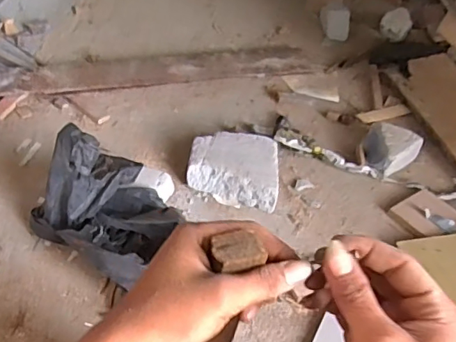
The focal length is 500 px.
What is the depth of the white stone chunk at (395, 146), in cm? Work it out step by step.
Opposite edges: (368, 129), (415, 160)
Physical size ≈ 13.4 cm
Size in pixels = √((415 − 368)² + (160 − 129)²) = 56 px
Depth = focal length × physical size ÷ size in pixels = 500 × 13.4 ÷ 56 = 119.6 cm
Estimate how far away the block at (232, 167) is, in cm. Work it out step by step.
Opposite edges: (186, 172), (278, 172)
Physical size ≈ 21.4 cm
Size in pixels = 278 − 186 = 92 px
Depth = focal length × physical size ÷ size in pixels = 500 × 21.4 ÷ 92 = 116.3 cm
